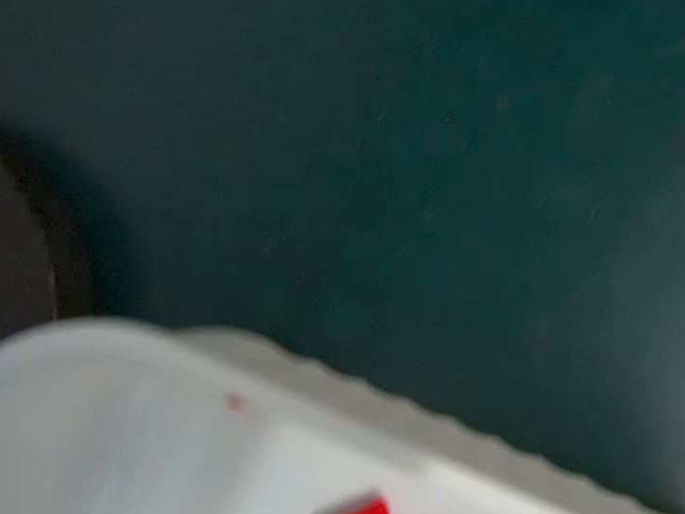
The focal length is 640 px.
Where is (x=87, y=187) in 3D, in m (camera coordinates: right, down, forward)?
(-0.075, -0.020, 0.234)

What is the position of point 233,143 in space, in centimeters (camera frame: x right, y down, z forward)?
(-3.1, -3.3, 21.9)

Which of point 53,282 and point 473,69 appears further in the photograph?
point 53,282

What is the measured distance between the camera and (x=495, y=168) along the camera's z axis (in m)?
0.20

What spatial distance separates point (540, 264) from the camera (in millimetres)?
193

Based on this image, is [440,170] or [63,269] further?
[63,269]

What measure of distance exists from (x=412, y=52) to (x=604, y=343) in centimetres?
10.4

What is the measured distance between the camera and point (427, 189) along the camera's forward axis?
0.20 metres

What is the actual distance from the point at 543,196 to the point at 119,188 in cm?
13.3

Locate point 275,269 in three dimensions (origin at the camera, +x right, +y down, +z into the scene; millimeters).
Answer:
(-19, 4, 217)

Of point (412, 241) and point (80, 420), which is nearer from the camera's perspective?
point (412, 241)

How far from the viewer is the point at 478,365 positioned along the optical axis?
0.657 ft

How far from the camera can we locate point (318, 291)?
0.701 ft

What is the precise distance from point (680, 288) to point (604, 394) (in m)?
0.04

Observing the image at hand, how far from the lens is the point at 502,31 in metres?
0.19

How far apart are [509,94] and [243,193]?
0.290 ft

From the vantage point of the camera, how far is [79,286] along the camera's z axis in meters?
0.23

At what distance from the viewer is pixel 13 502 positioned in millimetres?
220

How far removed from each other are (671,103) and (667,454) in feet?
0.34

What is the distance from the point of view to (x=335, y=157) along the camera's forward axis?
0.690 ft
